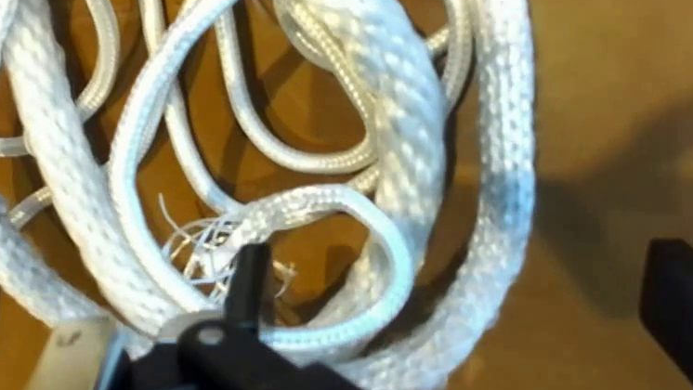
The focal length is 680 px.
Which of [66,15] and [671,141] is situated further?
[66,15]

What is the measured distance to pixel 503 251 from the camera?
0.181 metres

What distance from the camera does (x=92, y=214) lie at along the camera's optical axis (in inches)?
7.87

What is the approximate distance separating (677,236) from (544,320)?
1.64 inches

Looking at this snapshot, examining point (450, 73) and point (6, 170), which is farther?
point (6, 170)

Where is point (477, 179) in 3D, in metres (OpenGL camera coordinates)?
(0.037, 0.004, -0.192)

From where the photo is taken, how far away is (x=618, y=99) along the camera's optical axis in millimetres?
176

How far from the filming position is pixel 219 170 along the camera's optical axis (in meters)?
0.211

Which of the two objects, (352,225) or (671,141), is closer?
(671,141)

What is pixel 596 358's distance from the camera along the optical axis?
0.192m

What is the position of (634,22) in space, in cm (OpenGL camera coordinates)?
(7.2, 4.3, -17.1)

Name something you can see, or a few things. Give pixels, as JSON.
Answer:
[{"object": "rope", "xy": [411, 101]}]

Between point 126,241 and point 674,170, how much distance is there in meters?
0.152

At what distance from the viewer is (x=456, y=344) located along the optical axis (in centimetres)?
18.5

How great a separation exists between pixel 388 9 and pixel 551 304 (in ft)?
0.304

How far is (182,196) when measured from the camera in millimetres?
216

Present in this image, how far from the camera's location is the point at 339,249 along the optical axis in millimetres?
205
